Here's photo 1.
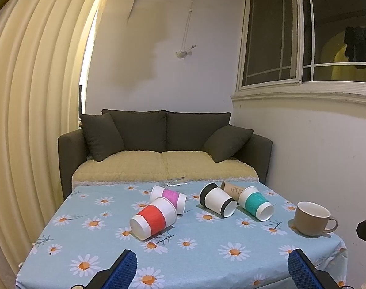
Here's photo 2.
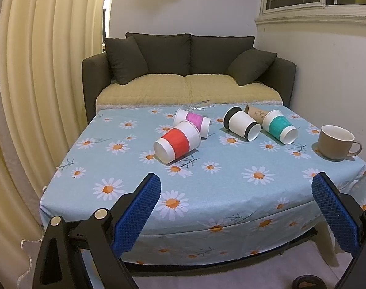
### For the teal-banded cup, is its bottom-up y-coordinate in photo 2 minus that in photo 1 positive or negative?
Positive

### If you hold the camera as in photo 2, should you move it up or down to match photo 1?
Up

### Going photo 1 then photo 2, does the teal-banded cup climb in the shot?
Yes

